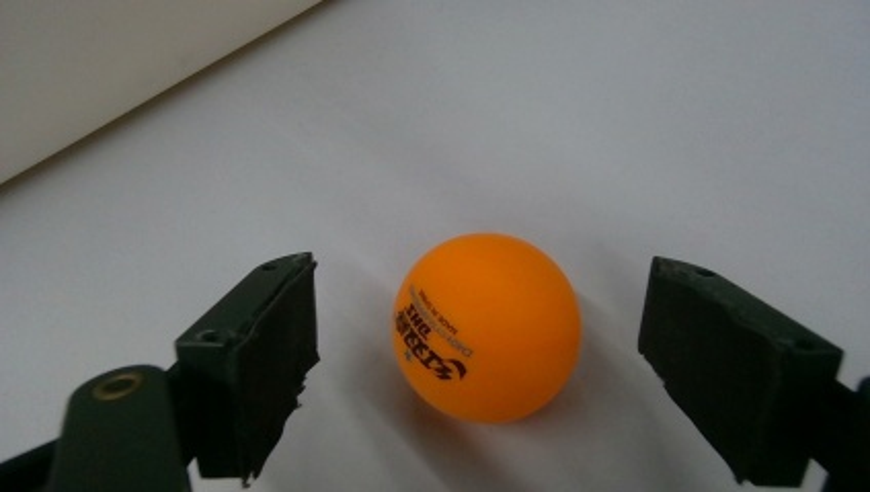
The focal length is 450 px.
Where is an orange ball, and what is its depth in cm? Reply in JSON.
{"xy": [487, 308], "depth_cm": 8.1}
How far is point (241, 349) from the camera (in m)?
0.061
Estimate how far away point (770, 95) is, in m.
0.156
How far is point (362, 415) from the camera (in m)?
0.108
